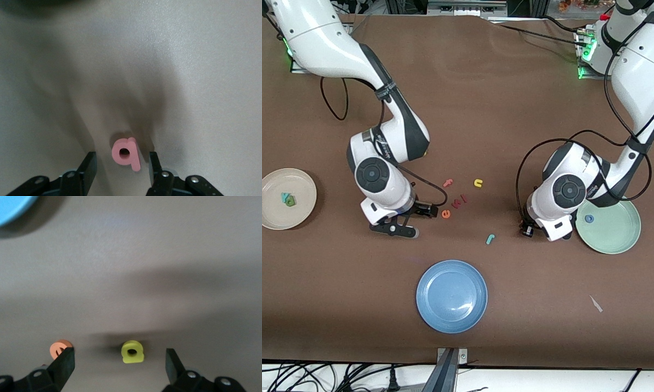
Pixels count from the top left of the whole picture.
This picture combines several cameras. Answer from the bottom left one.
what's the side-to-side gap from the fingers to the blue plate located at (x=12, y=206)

left: 0.105 m

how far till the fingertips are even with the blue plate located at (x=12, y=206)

roughly 0.007 m

